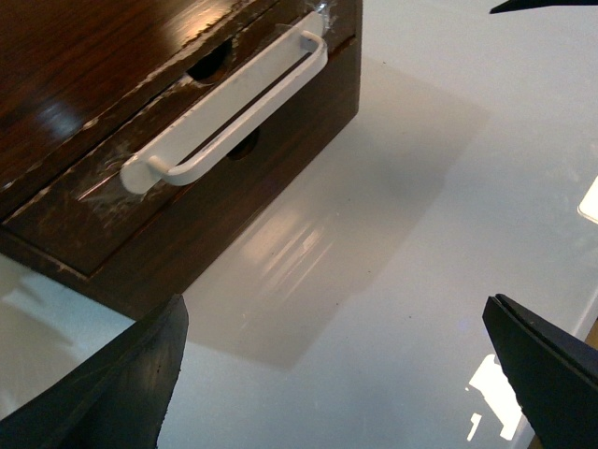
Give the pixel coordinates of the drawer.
(83, 200)

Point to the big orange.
Big orange not visible.

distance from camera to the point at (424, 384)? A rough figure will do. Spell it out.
Three hundred twenty-one millimetres.

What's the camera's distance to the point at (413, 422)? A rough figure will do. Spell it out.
Three hundred eight millimetres.

